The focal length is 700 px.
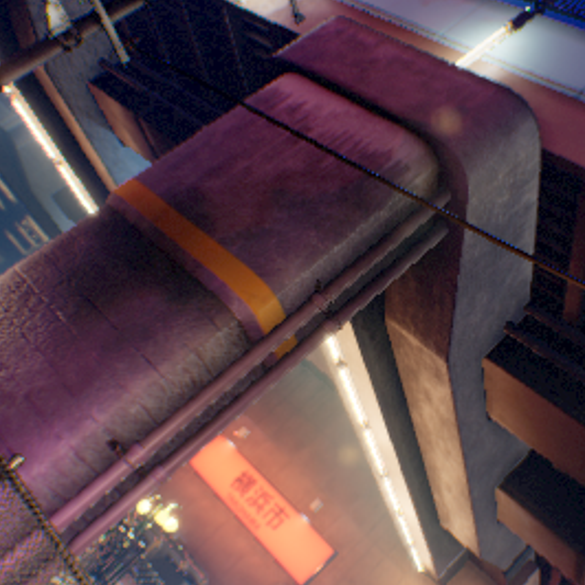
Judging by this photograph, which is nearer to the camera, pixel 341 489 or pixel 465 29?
pixel 465 29

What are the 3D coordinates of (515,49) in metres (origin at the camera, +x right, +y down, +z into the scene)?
(3.56, -3.85, 10.83)

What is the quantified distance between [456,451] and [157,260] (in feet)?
24.3

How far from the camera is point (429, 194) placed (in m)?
9.12

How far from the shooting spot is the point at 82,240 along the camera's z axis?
31.1 feet

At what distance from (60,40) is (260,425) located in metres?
21.3

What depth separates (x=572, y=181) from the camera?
963 centimetres

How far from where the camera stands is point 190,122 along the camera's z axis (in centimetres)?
1739

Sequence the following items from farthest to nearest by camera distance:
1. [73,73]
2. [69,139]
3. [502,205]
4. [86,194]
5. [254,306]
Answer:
[86,194] → [69,139] → [73,73] → [502,205] → [254,306]

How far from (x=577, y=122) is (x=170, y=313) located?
611 cm

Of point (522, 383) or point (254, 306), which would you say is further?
point (522, 383)

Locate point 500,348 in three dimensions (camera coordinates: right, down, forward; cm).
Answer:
(356, 94, 1154)

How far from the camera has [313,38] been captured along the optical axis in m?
10.9

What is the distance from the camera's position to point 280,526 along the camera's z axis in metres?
24.4

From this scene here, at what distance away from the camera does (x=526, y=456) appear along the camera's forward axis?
1575cm

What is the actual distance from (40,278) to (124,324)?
5.12ft

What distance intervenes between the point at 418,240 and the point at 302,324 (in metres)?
2.11

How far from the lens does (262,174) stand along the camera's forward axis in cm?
932

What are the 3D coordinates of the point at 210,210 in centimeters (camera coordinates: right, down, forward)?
(-98, -104, 915)

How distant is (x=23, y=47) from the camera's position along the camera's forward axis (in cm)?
2013

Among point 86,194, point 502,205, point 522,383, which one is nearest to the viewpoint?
point 502,205

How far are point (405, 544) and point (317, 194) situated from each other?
15.8 metres

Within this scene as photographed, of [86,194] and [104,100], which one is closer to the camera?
[104,100]
